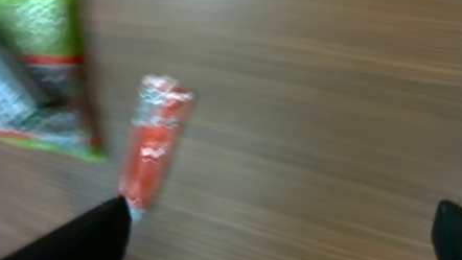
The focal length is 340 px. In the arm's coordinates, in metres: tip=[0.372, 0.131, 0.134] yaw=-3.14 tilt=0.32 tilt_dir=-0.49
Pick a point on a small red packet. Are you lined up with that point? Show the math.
Small red packet: at (164, 98)
Going straight down, the gripper lands at: (342, 86)
Error right in the image: about -0.143 m
Error up in the image: about -0.023 m
Image right, in the arm's axes = (cos(yaw), sin(yaw)) = (cos(-3.14), sin(-3.14)) = (-1.000, -0.002)
Image up, in the arm's axes = (-sin(yaw), cos(yaw)) = (0.002, -1.000)
Move = error right * image right + error up * image up = -0.143 * (-1.000, -0.002) + (-0.023) * (0.002, -1.000) = (0.143, 0.023) m
Goal = tip + move = (0.372, 0.131) + (0.143, 0.023) = (0.515, 0.154) m
Distance to move = sqrt(0.143^2 + 0.023^2) = 0.145 m
Lined up (within 0.02 m)? 0.145 >= 0.02, so no
